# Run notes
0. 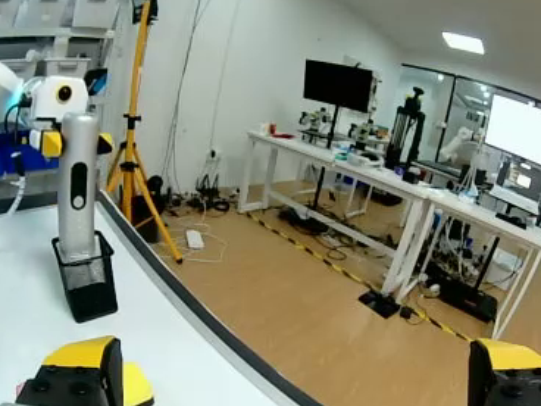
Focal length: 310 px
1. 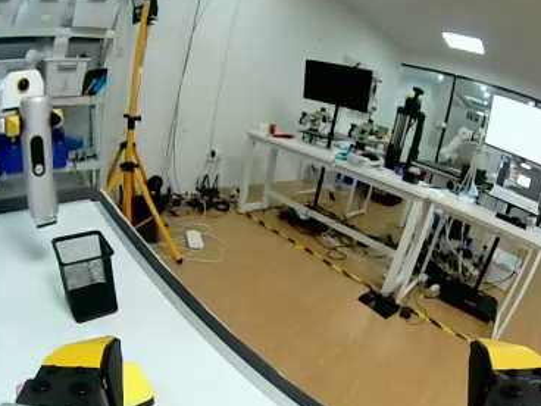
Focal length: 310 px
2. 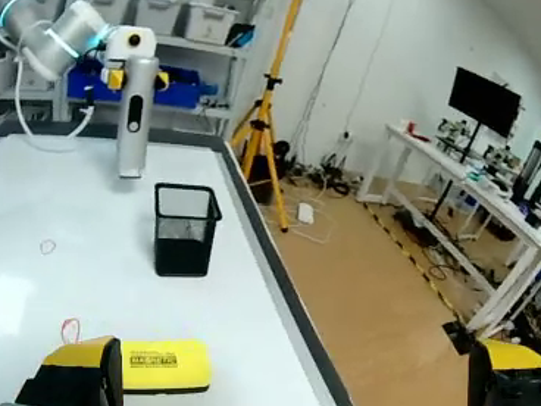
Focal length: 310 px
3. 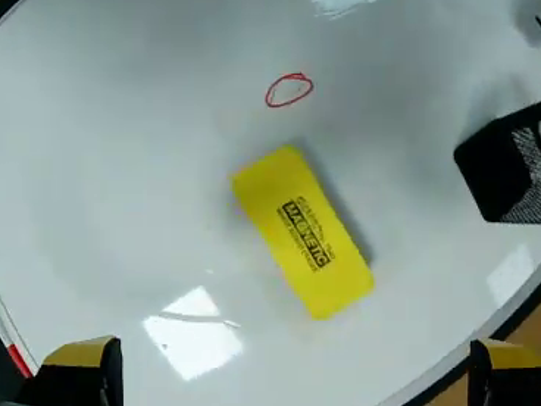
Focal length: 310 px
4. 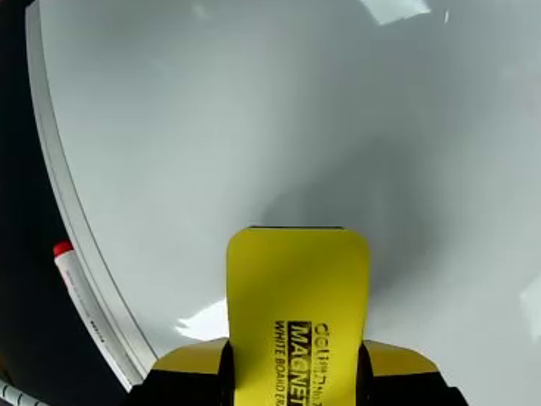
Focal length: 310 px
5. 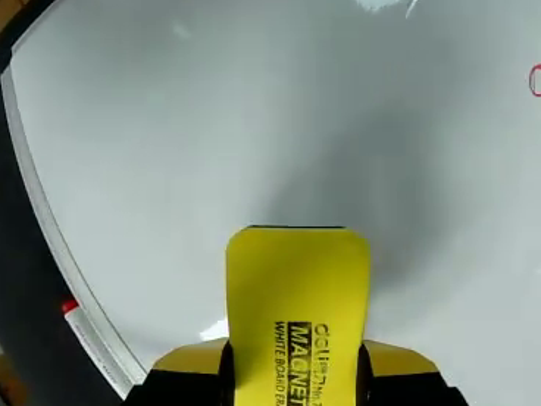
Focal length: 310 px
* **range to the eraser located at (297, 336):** 0.09m.
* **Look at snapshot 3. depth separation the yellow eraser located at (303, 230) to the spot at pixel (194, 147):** 0.03m.
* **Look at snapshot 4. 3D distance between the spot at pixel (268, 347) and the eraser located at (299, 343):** 0.01m.
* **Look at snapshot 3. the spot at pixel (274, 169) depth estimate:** 0.19m.
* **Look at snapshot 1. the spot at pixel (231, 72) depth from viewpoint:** 2.89m.
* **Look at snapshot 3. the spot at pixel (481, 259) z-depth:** 0.22m.
